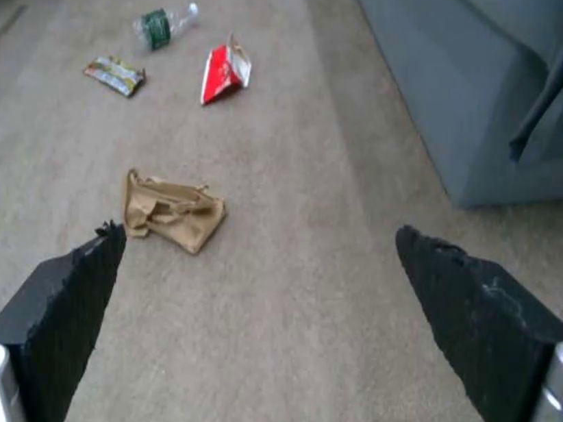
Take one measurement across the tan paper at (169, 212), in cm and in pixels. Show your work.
Real size ≈ 15.1 cm
Edges: (124, 202), (218, 224)
Size in pixels = sqrt((218 - 124)^2 + (224 - 202)^2) = 97 px
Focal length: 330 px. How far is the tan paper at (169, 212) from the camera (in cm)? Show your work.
Depth = focal length * real size / size in pixels = 330 * 15.1 / 97 = 51.4 cm
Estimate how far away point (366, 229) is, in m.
0.466
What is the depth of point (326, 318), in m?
0.406
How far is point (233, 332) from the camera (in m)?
0.412
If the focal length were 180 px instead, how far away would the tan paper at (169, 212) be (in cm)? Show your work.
Depth = focal length * real size / size in pixels = 180 * 15.1 / 97 = 28.0 cm
